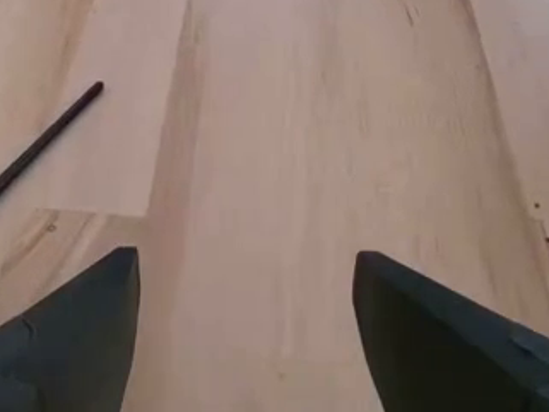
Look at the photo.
In camera coordinates, the spot at 130,294 has a depth of 9.4 cm.
The Euclidean distance from the spot at 544,103 to the spot at 182,253 measures 16.8 cm.
The distance from the camera to the spot at 544,103 is 24.9 cm.
The spot at 478,364 lies at a distance from the spot at 130,294 of about 5.5 cm.
Measured from the camera, the spot at 112,260 is 9.5 cm away.
As for the spot at 182,253 and the spot at 478,364, the farther away is the spot at 182,253.
Relative to the camera, the spot at 303,163 sits at a depth of 21.8 cm.
